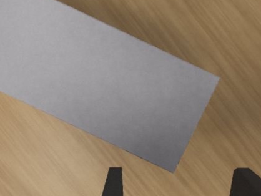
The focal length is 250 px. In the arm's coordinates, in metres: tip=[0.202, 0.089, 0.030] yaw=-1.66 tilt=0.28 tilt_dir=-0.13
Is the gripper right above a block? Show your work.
Block: at (76, 68)
Spot straight below the gripper: (156, 151)
Error right in the image ≈ -0.028 m
Error up in the image ≈ 0.036 m
Image right, in the arm's axes = (cos(yaw), sin(yaw)) = (cos(-1.66), sin(-1.66)) = (-0.089, -0.996)
Image up, in the arm's axes = (-sin(yaw), cos(yaw)) = (0.996, -0.089)
Move = error right × image right + error up × image up = -0.028 × (-0.089, -0.996) + 0.036 × (0.996, -0.089) = (0.038, 0.025) m
Goal = tip + move = (0.202, 0.089) + (0.038, 0.025) = (0.240, 0.114) m
Length of the move = √(0.038² + 0.025²) = 0.045 m
Lined up (within 0.02 m)? 0.045 ≥ 0.02, so no
